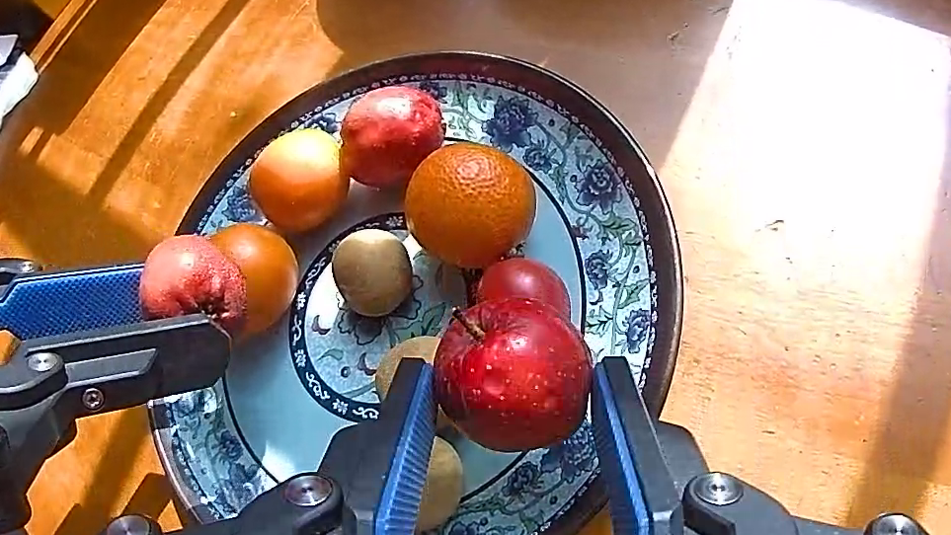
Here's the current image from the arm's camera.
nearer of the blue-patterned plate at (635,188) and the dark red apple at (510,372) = dark red apple
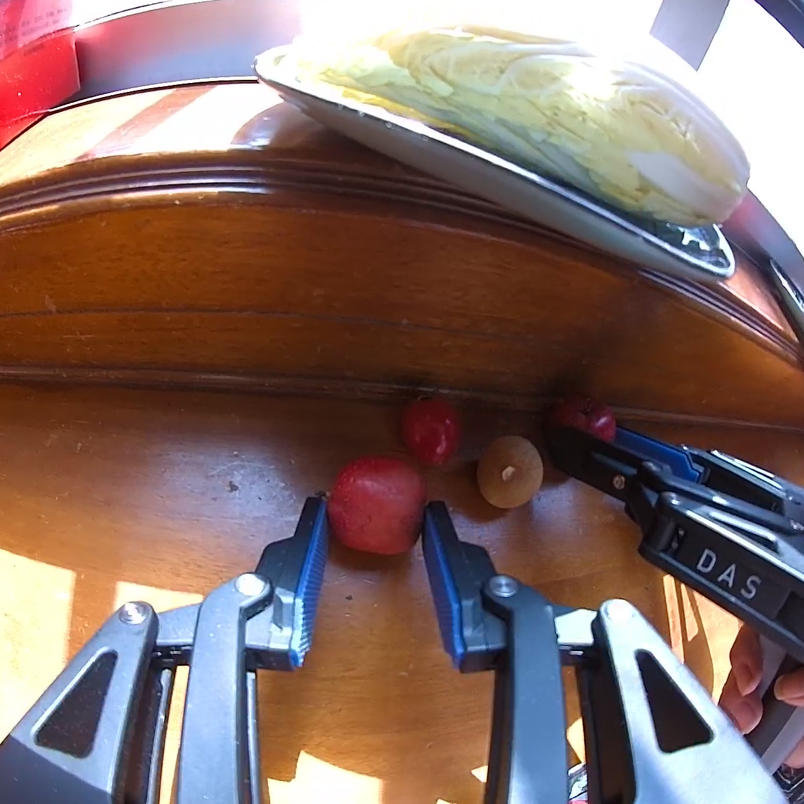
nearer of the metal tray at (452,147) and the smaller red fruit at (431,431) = metal tray
